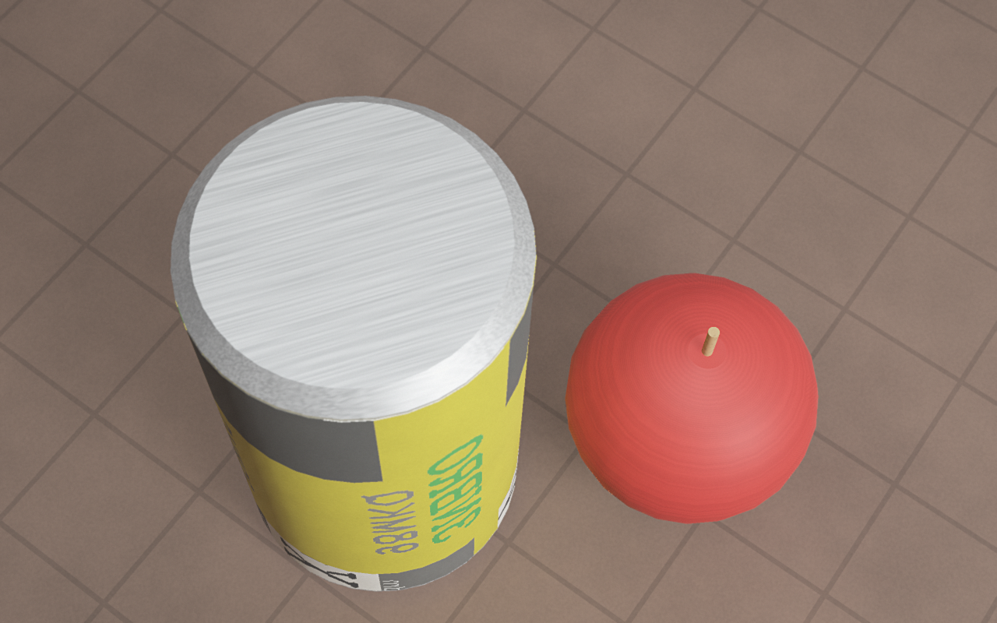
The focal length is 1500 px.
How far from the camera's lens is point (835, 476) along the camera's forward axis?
0.381 metres

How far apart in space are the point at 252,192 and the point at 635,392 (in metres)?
0.105

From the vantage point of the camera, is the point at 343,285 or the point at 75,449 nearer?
the point at 343,285

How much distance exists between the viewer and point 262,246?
0.268 m

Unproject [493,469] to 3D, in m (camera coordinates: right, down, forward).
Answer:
(-0.001, 0.034, 0.322)

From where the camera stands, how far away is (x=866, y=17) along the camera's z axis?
44.2 centimetres

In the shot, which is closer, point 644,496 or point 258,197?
point 258,197

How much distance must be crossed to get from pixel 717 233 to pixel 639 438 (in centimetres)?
9.4

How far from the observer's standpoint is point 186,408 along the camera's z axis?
0.385 meters

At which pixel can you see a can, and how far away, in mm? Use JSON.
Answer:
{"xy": [364, 332], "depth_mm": 261}

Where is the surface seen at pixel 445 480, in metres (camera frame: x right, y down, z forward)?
(-0.011, 0.034, 0.301)

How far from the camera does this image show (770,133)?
0.424 m

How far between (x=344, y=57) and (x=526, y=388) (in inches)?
4.52

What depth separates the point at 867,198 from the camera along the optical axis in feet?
1.363

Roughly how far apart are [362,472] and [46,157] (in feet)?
0.594

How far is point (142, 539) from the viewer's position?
0.370m

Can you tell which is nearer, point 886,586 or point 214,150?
point 886,586

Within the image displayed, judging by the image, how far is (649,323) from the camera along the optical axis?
1.116ft
